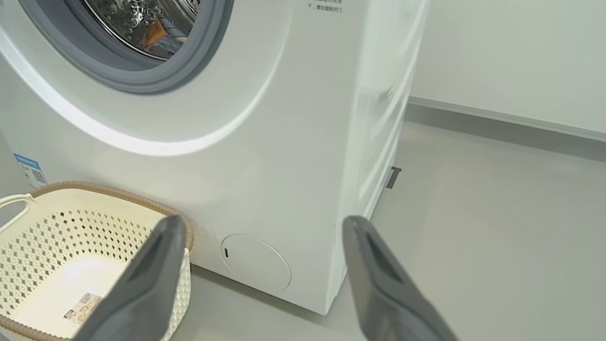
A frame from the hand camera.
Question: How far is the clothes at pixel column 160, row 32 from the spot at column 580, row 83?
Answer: roughly 0.787 m

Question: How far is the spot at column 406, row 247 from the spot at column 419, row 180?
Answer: roughly 0.193 m

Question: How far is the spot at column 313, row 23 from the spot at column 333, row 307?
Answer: roughly 0.391 m

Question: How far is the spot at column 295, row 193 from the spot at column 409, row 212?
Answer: roughly 0.384 m

